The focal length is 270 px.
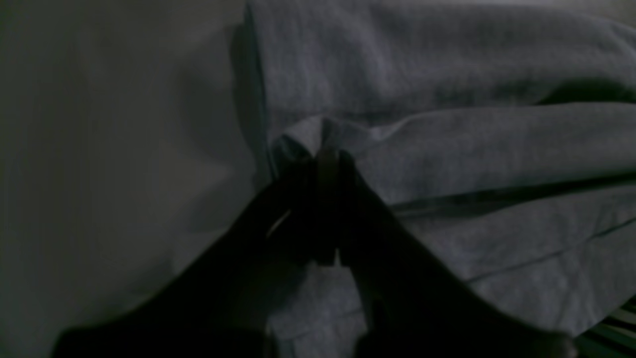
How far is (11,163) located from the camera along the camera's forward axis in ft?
0.389

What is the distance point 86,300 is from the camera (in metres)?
0.127
